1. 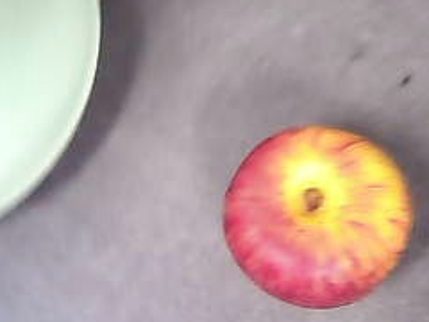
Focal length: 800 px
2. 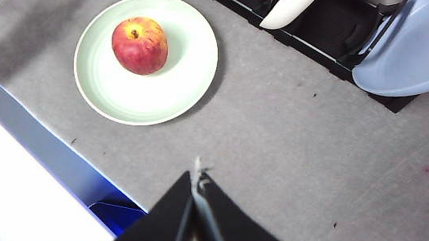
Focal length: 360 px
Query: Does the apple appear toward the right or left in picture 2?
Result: Left
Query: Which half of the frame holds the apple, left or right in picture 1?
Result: Right
